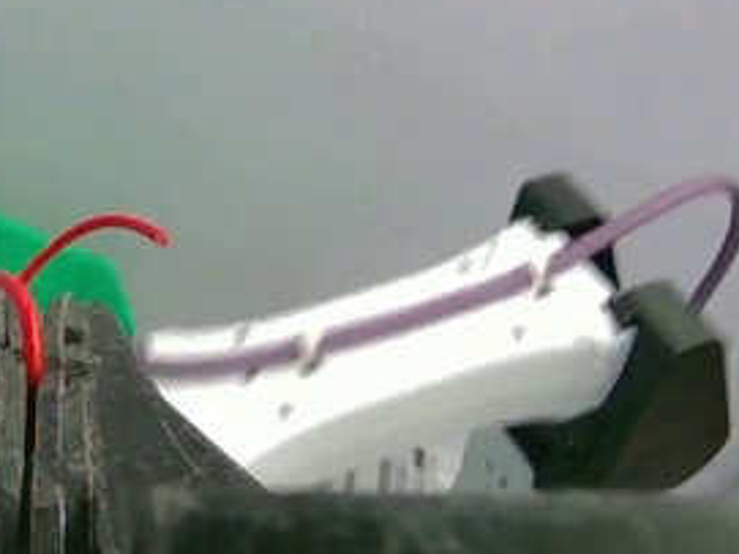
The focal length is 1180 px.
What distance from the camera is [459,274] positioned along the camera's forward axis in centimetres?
47.6

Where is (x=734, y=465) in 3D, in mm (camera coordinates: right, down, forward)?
(278, 145, 1052)

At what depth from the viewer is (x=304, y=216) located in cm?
96.1

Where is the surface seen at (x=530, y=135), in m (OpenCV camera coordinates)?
(0.112, -0.106, 0.914)

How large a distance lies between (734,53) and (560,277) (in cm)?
45.9

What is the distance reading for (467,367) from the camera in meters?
0.446

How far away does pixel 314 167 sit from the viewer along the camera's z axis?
3.070 feet

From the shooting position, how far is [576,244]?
486 millimetres

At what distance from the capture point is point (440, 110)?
90.6cm

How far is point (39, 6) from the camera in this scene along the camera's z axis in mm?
870

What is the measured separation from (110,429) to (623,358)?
395mm

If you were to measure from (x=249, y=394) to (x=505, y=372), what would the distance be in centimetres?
9.5

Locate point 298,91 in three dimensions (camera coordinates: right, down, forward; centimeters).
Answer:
(-5.5, -14.0, 90.1)

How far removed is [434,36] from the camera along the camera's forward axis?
2.865 ft

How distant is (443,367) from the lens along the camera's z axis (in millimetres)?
445
